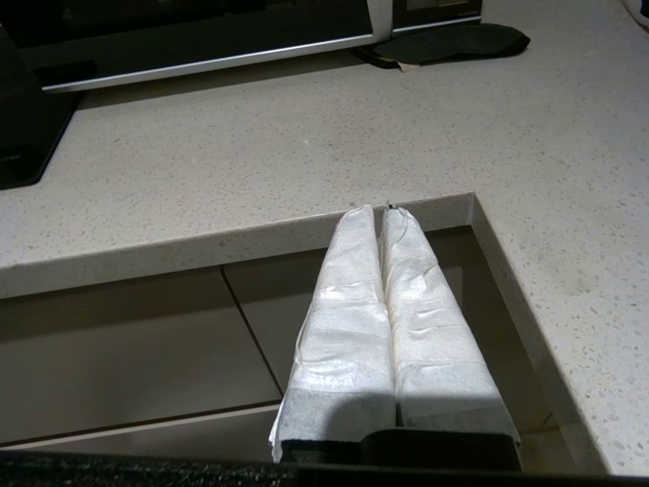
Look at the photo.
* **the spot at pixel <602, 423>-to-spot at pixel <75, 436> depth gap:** 15 inches
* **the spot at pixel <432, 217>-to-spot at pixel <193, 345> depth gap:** 4 inches
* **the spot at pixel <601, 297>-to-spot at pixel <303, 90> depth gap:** 8 inches
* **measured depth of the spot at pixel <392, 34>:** 18 inches
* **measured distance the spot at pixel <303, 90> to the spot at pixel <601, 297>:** 13 inches
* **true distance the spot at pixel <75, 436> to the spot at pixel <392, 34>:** 25 inches
